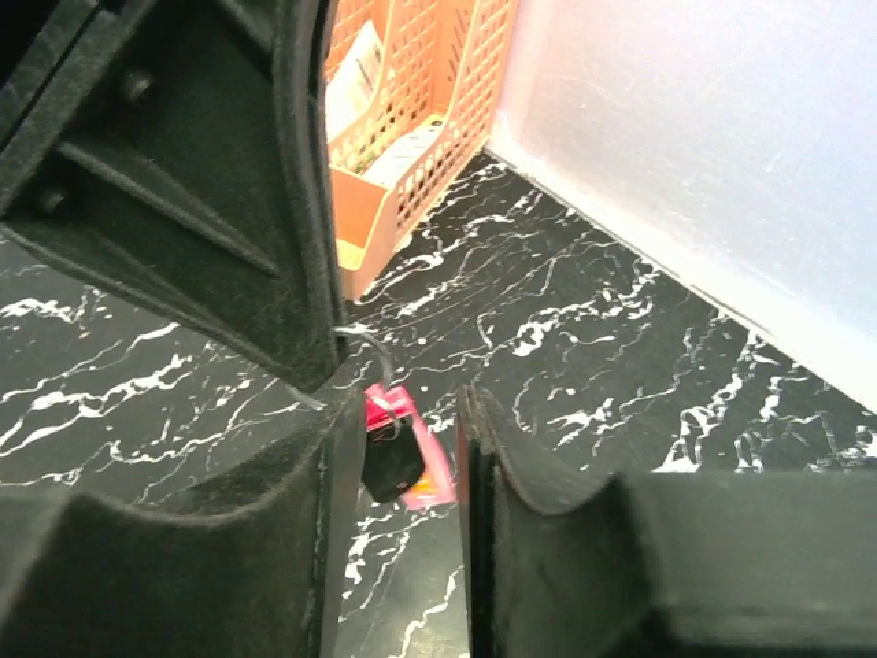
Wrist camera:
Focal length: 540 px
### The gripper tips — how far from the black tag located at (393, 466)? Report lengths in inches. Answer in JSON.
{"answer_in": 0.9}

